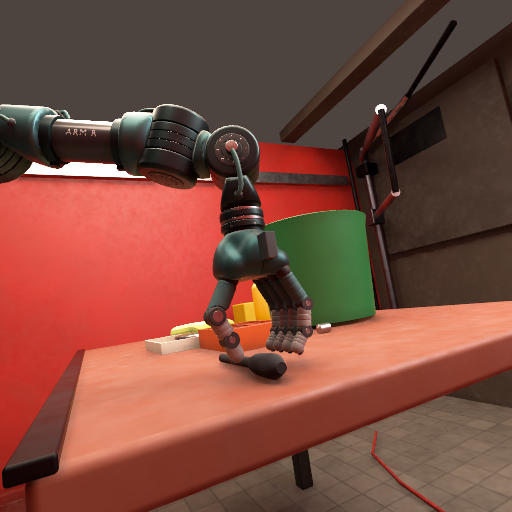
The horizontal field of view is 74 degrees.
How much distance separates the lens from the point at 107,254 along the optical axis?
7.526ft

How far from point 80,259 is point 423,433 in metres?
2.438

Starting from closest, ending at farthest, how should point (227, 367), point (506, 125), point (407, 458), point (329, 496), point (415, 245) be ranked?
point (227, 367) < point (329, 496) < point (407, 458) < point (506, 125) < point (415, 245)

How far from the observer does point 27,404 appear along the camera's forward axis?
6.406 feet

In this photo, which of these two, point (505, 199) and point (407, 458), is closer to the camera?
point (407, 458)

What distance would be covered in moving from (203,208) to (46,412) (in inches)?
94.11

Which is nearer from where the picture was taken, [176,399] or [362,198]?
[176,399]

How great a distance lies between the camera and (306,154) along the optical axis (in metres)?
3.229

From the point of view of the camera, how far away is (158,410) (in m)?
0.316

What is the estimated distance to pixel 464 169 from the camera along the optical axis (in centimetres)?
240.2

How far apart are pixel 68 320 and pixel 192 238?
3.231ft

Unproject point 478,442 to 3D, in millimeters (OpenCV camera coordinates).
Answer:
(1240, 1039, 1891)

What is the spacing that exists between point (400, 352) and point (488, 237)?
7.958 ft

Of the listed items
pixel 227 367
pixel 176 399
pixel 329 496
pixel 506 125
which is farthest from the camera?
pixel 506 125

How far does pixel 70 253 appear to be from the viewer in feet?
7.213

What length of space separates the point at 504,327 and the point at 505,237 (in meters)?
2.218

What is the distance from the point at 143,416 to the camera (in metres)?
0.303

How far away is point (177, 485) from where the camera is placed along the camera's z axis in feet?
0.805

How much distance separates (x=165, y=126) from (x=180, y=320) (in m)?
2.123

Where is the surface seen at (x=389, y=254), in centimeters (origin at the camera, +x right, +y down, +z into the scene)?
(119.7, -1.3, 304.5)

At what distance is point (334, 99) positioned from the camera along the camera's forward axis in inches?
99.61

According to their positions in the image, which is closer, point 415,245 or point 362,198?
point 415,245

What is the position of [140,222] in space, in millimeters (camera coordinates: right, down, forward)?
(-827, -240, 2431)
